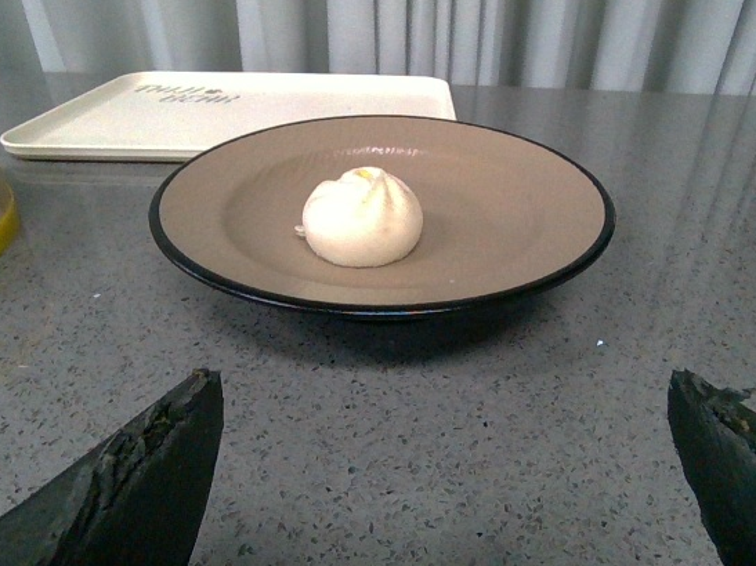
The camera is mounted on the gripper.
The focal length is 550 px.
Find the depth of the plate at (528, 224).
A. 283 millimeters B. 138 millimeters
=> A. 283 millimeters
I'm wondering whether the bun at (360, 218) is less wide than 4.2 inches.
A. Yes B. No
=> A. Yes
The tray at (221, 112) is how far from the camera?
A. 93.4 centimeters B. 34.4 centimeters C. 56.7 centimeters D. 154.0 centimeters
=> C. 56.7 centimeters
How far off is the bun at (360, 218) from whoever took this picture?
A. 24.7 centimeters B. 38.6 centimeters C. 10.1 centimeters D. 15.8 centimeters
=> A. 24.7 centimeters
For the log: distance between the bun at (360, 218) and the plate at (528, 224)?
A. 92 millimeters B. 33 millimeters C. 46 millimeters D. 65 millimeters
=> A. 92 millimeters
